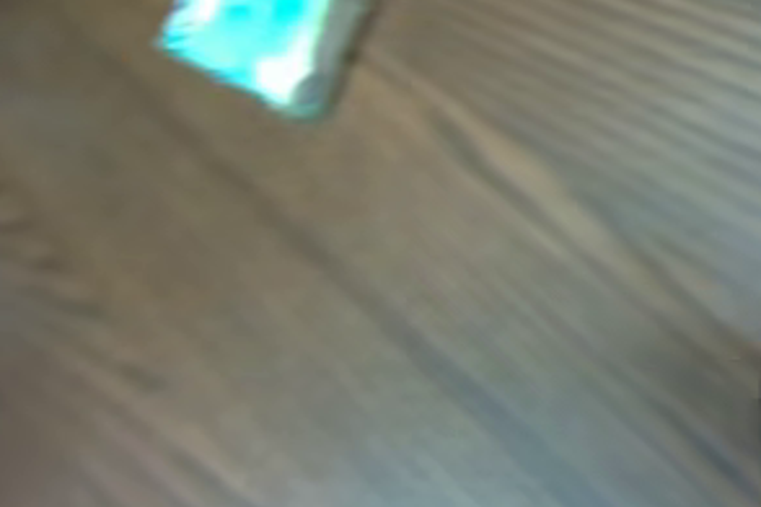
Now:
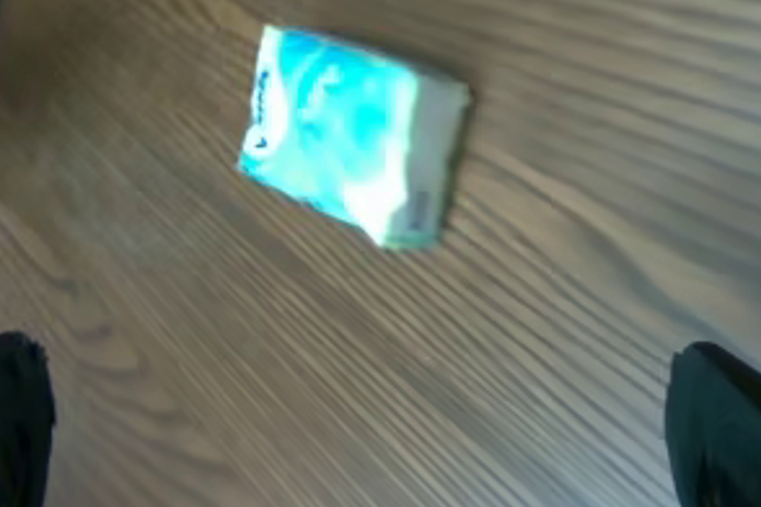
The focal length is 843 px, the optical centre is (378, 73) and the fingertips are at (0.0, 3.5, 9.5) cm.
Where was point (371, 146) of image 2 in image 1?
[287, 28]
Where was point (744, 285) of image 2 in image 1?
[560, 171]
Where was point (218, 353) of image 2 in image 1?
[103, 210]
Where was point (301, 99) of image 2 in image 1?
out of view
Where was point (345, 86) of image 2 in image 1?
out of view
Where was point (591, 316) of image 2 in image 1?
[438, 185]
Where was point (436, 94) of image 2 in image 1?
out of view
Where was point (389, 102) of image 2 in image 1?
out of view
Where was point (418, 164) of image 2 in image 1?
[322, 48]
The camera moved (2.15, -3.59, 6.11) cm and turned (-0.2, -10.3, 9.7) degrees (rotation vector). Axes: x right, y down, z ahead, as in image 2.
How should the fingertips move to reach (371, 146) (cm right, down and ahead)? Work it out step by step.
In image 1: (287, 28)
Lens distortion: small
Corrected for the turn = (287, 28) rotated by (0.2, 10.3, -9.7) degrees = (432, 28)
Disparity in y = 28 − 146 = -118 px
Pixels from centre = 28 − 73 = -45 px
Depth = (focal length × move down − pixels from centre × move ahead) / disparity = (843 × (-3.59) − (-45) × 6.11) / (-118) = (-3026.37 − (-274.95)) / (-118) = -2751.42 / (-118) = 23.3 cm
Right of the camera = (x − centre x) × depth / focal length = (371 − 378) × 23.3 / 843 = -0.2 cm
Down from the camera = (y − centre y) × depth / focal length = (146 − 73) × 23.3 / 843 = 2.0 cm
Offset = (right, down, depth) − fingertips = (-0.2, 2.0, 23.3) − (0.0, 3.5, 9.5) = (-0.2, -1.5, 13.8) cm
Between the fingers? no
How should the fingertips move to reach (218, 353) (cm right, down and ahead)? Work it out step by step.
In image 1: (103, 210)
Lens distortion: small
Corrected for the turn = (103, 210) rotated by (0.2, 10.3, -9.7) degrees = (288, 232)
Disparity in y = 232 − 353 = -121 px
Pixels from centre = 232 − 73 = 159 px
Depth = (focal length × move down − pixels from centre × move ahead) / disparity = (843 × (-3.59) − 159 × 6.11) / (-121) = (-3026.37 − 971.49) / (-121) = -3997.86 / (-121) = 33.0 cm
Right of the camera = (x − centre x) × depth / focal length = (218 − 378) × 33.0 / 843 = -6.3 cm
Down from the camera = (y − centre y) × depth / focal length = (353 − 73) × 33.0 / 843 = 11.0 cm
Offset = (right, down, depth) − fingertips = (-6.3, 11.0, 33.0) − (0.0, 3.5, 9.5) = (-6.3, 7.5, 23.5) cm
Between the fingers? no
